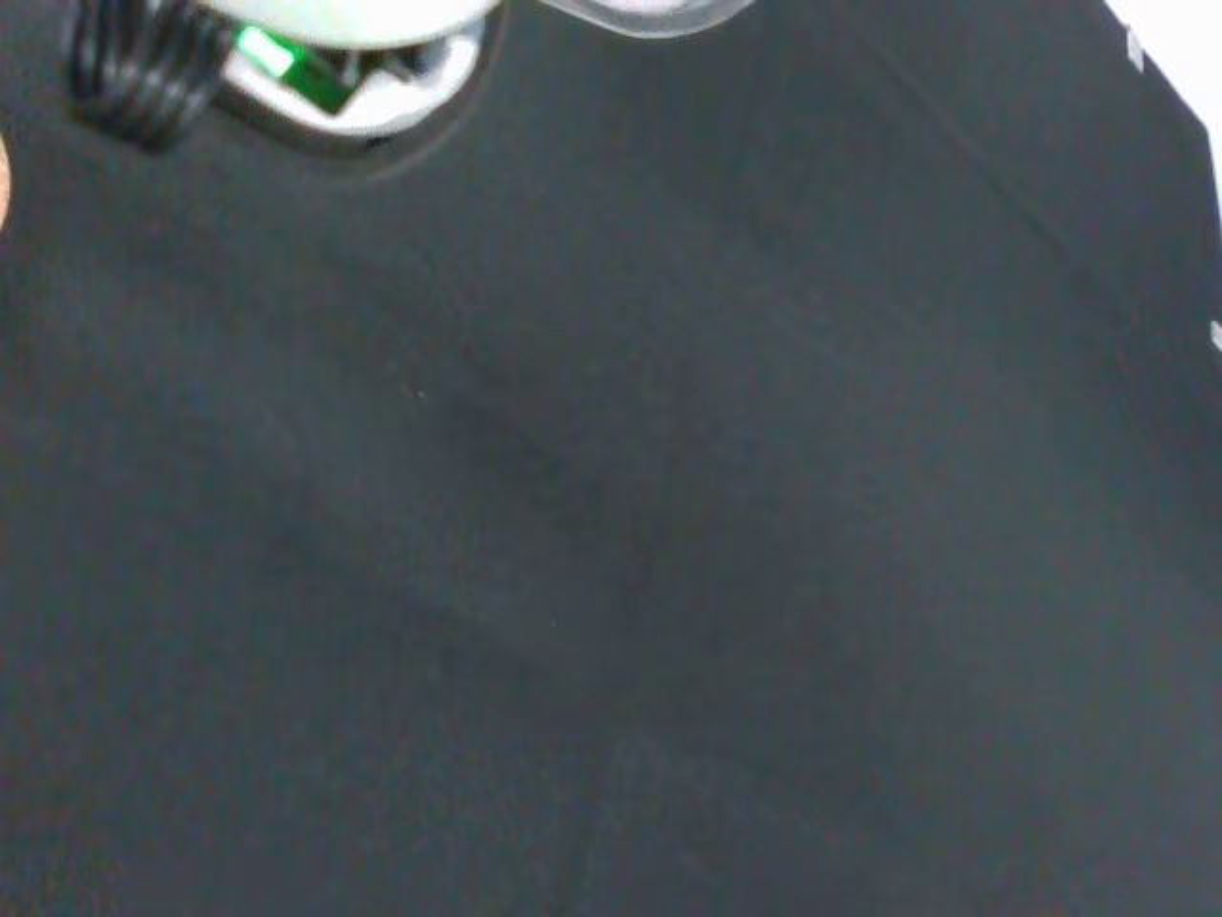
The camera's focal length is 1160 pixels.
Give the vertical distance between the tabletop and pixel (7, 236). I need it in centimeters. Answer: Its height is 0.0 centimetres.
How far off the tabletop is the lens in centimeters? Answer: The camera is at 28.3 centimetres.
